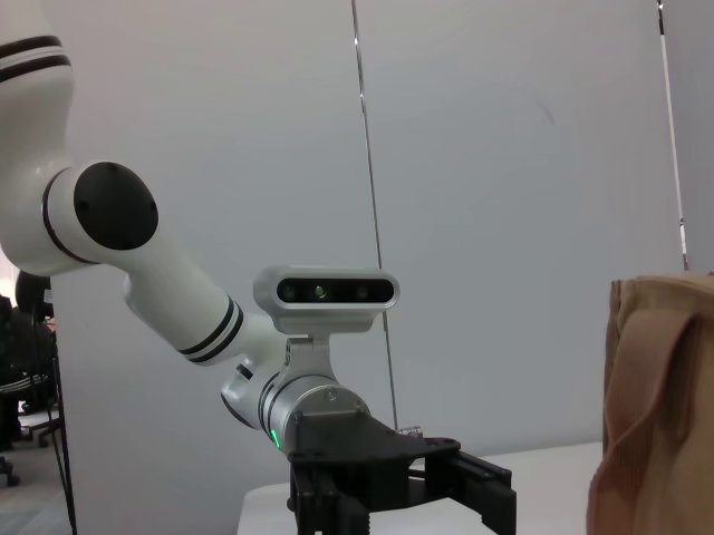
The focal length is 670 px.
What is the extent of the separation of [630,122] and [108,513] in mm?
790

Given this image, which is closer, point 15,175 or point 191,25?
point 15,175

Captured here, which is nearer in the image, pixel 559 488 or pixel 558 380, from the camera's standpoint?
pixel 559 488

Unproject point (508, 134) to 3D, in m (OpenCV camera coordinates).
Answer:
(0.178, -0.167, 0.839)

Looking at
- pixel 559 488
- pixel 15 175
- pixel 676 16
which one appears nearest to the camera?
pixel 15 175

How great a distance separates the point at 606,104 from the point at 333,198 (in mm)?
363

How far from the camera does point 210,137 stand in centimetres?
80.4

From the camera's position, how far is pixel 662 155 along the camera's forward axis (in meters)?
0.855

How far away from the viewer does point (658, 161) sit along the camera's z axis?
85.5cm

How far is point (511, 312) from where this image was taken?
2.759ft

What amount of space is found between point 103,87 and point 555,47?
54.7 centimetres

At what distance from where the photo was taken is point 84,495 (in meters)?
0.795

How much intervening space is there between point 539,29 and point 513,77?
6.8 cm

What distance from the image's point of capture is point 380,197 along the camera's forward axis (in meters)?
0.822

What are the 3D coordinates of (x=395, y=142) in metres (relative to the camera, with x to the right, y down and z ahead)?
(0.038, -0.155, 0.824)

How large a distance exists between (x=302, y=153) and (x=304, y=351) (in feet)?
1.392

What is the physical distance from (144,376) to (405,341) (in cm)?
31.4

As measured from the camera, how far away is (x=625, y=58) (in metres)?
0.853

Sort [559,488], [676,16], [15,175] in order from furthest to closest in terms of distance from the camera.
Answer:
1. [676,16]
2. [559,488]
3. [15,175]

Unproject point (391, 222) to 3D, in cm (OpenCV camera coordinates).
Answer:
(3.2, -5.7, 82.4)

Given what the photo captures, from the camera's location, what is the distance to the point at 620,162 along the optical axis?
0.852 metres

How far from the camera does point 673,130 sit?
0.853 m
